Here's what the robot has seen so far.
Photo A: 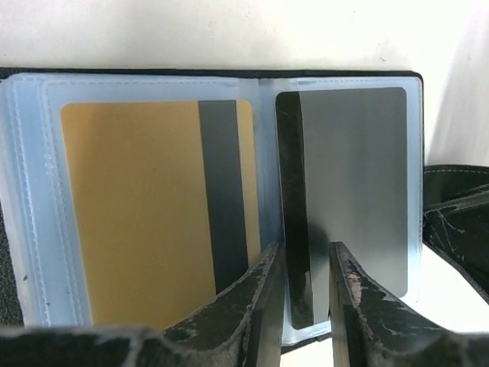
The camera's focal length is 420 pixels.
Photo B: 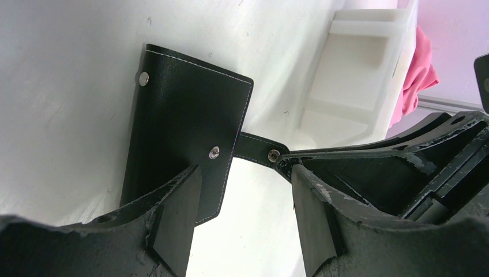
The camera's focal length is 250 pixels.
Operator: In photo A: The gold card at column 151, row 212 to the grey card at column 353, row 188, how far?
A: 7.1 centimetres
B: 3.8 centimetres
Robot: A
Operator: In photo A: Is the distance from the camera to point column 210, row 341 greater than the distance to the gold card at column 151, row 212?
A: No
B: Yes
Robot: A
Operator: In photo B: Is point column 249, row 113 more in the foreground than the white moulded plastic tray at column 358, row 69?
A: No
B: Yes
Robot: B
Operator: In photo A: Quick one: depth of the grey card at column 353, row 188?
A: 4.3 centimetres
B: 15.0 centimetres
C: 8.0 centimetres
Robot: B
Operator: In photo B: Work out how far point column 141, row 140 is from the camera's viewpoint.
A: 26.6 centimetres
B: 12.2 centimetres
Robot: B
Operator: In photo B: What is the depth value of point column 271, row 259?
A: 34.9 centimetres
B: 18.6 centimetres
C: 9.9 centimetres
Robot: A
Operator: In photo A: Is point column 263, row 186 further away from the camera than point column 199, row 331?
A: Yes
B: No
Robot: A
